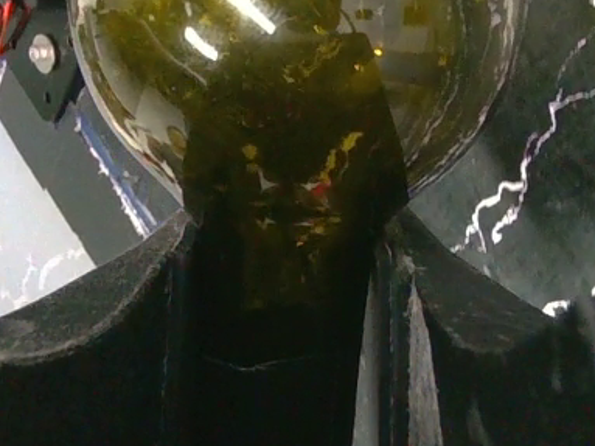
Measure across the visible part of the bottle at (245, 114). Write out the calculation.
Physical span ~ 5.8 cm
Opposite edges: (100, 108), (481, 124)
Span in pixels = sqrt((481 - 100)**2 + (124 - 108)**2) = 381 px
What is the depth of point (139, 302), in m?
0.085
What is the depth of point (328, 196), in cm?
10.0
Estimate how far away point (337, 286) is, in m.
0.108
